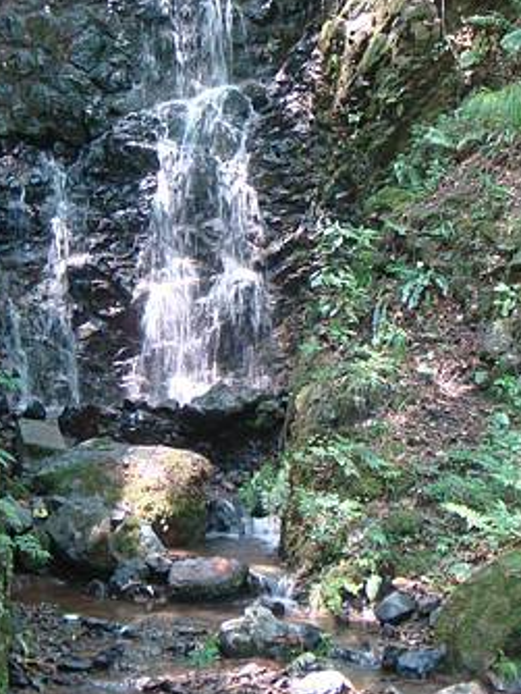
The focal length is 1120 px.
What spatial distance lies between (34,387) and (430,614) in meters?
5.26

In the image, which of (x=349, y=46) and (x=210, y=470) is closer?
(x=210, y=470)

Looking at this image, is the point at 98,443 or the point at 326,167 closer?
the point at 98,443

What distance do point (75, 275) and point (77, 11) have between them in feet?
10.3

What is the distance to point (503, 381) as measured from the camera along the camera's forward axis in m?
8.52

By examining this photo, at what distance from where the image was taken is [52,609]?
7.14 meters

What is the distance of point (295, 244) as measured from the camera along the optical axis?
11.2 meters

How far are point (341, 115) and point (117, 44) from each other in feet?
8.78

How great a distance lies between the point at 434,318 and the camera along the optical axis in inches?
365

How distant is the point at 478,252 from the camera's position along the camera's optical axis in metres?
9.30

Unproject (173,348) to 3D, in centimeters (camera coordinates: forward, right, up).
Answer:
(1087, -83, -1)

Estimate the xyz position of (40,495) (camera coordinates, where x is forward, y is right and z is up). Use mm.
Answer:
(8396, -1606, -1085)

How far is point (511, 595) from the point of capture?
6.10 m

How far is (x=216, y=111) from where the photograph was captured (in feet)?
39.2

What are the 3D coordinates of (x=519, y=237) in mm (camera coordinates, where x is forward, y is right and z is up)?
(9065, 2132, 895)

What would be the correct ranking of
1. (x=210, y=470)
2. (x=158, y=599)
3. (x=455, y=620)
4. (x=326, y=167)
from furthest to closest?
1. (x=326, y=167)
2. (x=210, y=470)
3. (x=158, y=599)
4. (x=455, y=620)

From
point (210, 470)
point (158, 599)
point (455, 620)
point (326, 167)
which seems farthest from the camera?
point (326, 167)

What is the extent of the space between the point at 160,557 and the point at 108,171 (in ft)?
16.9

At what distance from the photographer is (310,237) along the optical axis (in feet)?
36.5

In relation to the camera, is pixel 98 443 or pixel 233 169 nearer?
pixel 98 443

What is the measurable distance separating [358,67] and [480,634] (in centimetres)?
685

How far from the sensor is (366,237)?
34.1 feet

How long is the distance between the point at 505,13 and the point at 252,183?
10.0ft
